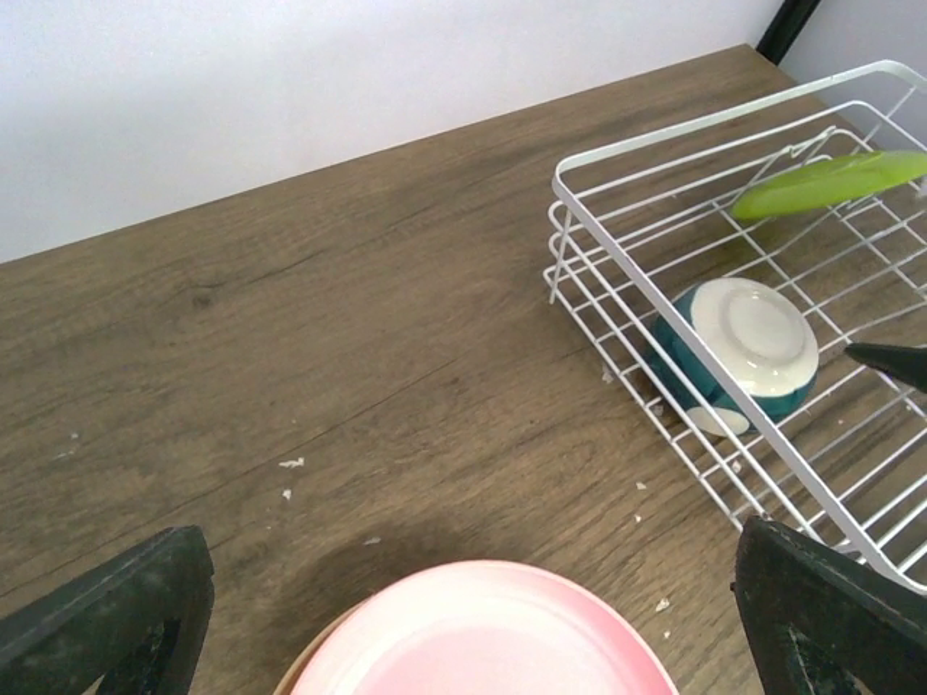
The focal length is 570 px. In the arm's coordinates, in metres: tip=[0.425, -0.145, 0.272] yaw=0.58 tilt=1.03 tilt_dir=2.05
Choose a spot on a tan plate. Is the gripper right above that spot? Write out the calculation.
Tan plate: pixel (297, 666)
Spot straight below the gripper: (407, 669)
Gap right in the image: about -0.053 m
Gap up in the image: about 0.001 m
Image right, in the arm's axes = (cos(yaw), sin(yaw)) = (cos(0.58), sin(0.58)) = (0.836, 0.548)
Image up, in the arm's axes = (-sin(yaw), cos(yaw)) = (-0.548, 0.836)
Move = gap right * image right + gap up * image up = -0.053 * (0.836, 0.548) + 0.001 * (-0.548, 0.836) = (-0.045, -0.028) m
Goal = tip + move = (0.425, -0.145) + (-0.045, -0.028) = (0.380, -0.173) m
Distance to move = sqrt((-0.045)^2 + (-0.028)^2) = 0.053 m
Lined up (within 0.02 m)? 0.053 >= 0.02, so no
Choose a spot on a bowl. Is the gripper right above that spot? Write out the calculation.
Bowl: pixel (761, 339)
Spot straight below the gripper: (407, 669)
Gap right in the image: about 0.217 m
Gap up in the image: about 0.183 m
Image right, in the arm's axes = (cos(yaw), sin(yaw)) = (cos(0.58), sin(0.58)) = (0.836, 0.548)
Image up, in the arm's axes = (-sin(yaw), cos(yaw)) = (-0.548, 0.836)
Move = gap right * image right + gap up * image up = 0.217 * (0.836, 0.548) + 0.183 * (-0.548, 0.836) = (0.081, 0.272) m
Goal = tip + move = (0.425, -0.145) + (0.081, 0.272) = (0.506, 0.127) m
Distance to move = sqrt(0.081^2 + 0.272^2) = 0.284 m
Lined up (within 0.02 m)? 0.284 >= 0.02, so no
